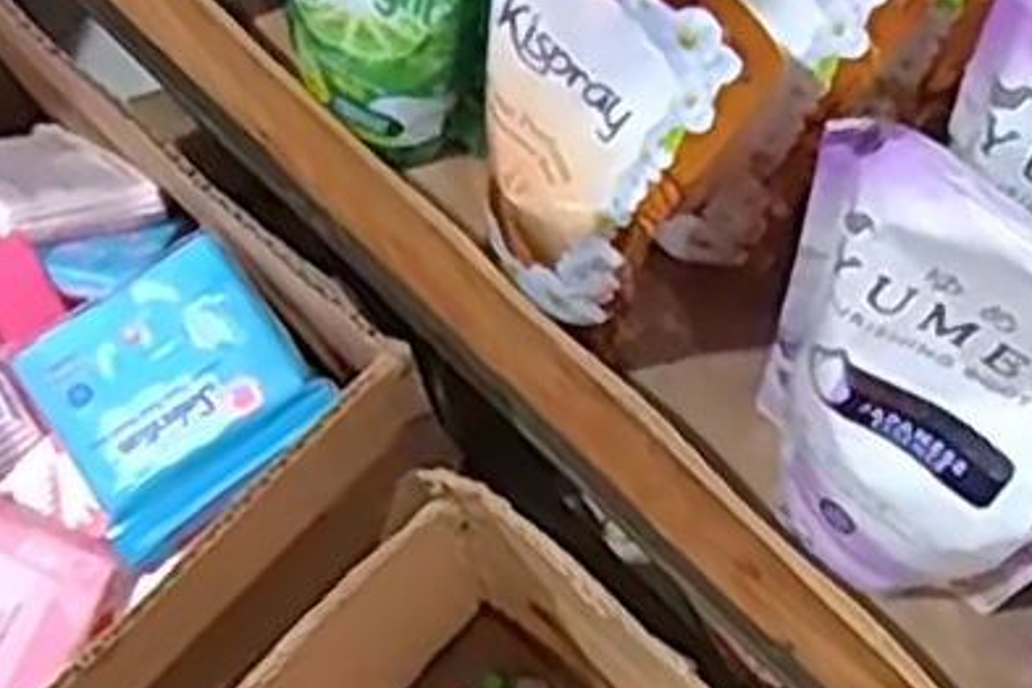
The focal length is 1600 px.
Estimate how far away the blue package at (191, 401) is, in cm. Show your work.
Edges: (71, 465), (280, 320)
Real size ~ 9.7 cm
Size in the image = sqrt((280 - 71)**2 + (465 - 320)**2) = 254 px
Distance from the camera = focal length * real size / size in the image = 1600 * 9.7 / 254 = 61.1 cm
